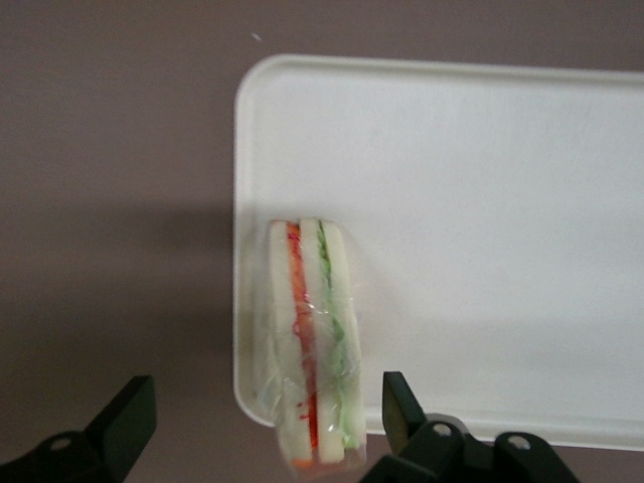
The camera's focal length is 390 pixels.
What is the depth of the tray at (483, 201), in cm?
27.8
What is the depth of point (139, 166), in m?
0.270
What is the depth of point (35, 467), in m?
0.093
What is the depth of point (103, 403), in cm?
30.7
